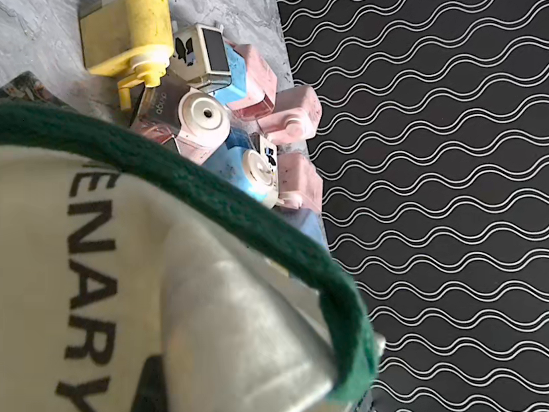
What's the distance from my viewpoint to pixel column 421, row 356?
Answer:
87.3 centimetres
Tell which is farther away: pixel column 66, row 377 or pixel column 444, row 150.
Answer:
Pixel column 444, row 150
depth of pixel column 373, row 158
Answer:
86.1 centimetres
